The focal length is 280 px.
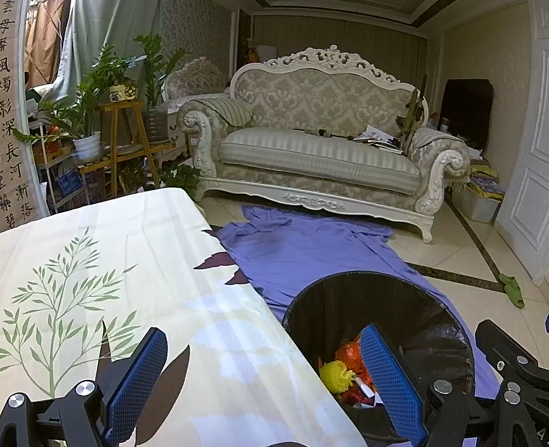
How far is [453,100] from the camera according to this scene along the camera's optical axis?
3.000 meters

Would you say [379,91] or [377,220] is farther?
[379,91]

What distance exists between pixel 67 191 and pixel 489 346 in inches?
69.93

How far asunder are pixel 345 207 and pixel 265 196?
510 millimetres

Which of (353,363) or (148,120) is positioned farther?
(148,120)

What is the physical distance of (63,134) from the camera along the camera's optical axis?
1181mm

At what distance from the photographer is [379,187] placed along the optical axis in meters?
1.564

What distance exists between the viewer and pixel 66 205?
1283 mm

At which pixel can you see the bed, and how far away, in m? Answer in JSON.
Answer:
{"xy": [125, 270], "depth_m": 0.277}

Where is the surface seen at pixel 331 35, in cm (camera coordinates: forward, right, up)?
(423.4, 107.9, 357.3)

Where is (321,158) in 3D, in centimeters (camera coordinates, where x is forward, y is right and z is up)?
(156.4, 27.4, 38.1)

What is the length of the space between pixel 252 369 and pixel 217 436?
6.2 cm

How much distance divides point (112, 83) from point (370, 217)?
174.7cm

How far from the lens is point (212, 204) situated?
1.836m

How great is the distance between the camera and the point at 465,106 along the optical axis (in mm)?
2678

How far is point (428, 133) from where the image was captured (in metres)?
1.562

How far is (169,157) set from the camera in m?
2.614

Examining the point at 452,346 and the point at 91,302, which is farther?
the point at 452,346
